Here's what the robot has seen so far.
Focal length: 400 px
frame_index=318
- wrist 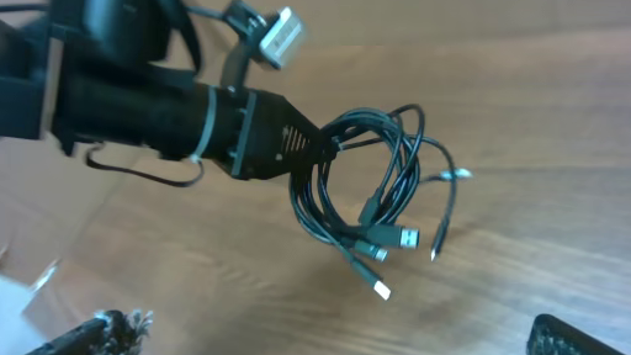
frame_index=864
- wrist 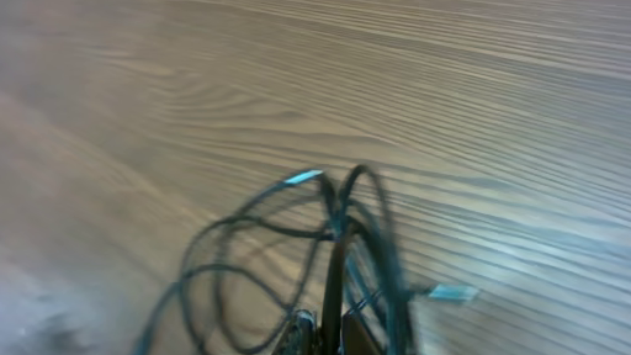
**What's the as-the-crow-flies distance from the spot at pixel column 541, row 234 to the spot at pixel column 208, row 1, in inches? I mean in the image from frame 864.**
16.9 in.

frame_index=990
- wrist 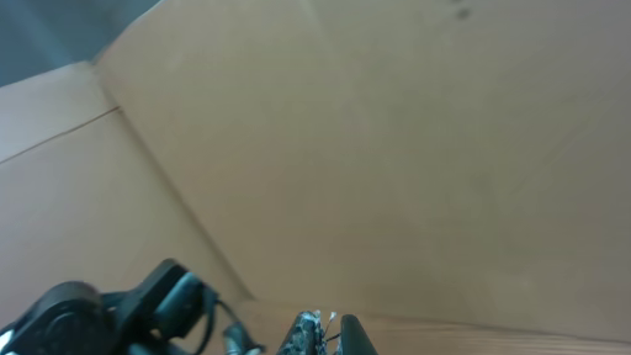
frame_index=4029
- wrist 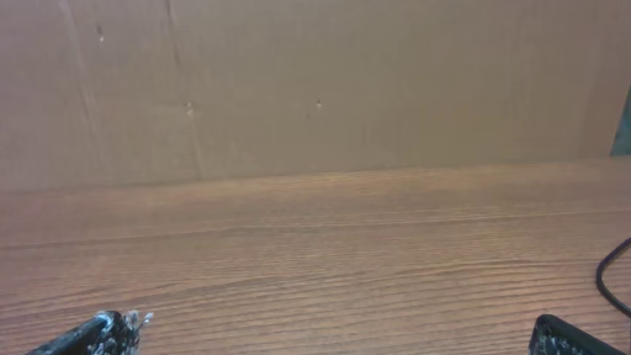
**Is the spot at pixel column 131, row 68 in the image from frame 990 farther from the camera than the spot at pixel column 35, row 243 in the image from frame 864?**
Yep.

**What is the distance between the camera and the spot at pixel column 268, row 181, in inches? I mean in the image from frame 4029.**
24.7 in.

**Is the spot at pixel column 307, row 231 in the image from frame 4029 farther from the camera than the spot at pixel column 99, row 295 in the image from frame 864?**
Yep.

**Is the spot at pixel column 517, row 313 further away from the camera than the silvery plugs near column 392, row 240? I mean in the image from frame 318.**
Yep.

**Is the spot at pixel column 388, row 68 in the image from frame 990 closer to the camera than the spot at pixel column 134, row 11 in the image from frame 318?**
Nope.

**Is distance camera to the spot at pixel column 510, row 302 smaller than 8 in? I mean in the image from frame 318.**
Nope.

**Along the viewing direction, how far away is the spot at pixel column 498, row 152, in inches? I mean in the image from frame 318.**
21.6 in.

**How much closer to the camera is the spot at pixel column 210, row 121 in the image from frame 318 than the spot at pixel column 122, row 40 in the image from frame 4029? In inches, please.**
11.0 in.

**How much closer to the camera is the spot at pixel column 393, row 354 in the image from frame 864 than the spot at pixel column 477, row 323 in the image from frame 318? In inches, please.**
6.7 in.

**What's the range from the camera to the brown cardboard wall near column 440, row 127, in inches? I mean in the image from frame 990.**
20.7 in.

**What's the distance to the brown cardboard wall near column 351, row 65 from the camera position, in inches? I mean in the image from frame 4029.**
22.7 in.

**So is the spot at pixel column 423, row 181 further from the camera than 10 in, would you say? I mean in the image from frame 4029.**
Yep.

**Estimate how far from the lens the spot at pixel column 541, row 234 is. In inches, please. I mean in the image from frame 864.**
9.9 in.

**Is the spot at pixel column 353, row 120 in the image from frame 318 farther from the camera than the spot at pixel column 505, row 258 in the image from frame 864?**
Yep.

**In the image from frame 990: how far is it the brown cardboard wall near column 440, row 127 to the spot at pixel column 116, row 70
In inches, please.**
30.1 in.

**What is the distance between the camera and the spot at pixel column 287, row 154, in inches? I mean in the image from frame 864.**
14.3 in.

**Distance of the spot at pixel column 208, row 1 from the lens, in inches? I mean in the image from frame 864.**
18.9 in.

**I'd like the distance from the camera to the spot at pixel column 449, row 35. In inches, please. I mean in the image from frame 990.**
17.8 in.

